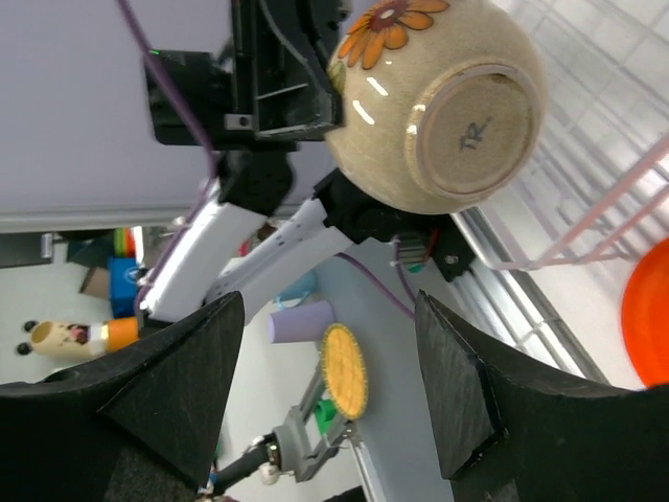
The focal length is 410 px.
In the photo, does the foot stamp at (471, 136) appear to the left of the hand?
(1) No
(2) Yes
1
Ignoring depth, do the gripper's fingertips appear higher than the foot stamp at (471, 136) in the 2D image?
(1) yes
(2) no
2
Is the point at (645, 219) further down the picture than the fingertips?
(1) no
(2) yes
1
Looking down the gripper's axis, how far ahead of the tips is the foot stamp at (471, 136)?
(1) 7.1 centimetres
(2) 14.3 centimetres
1
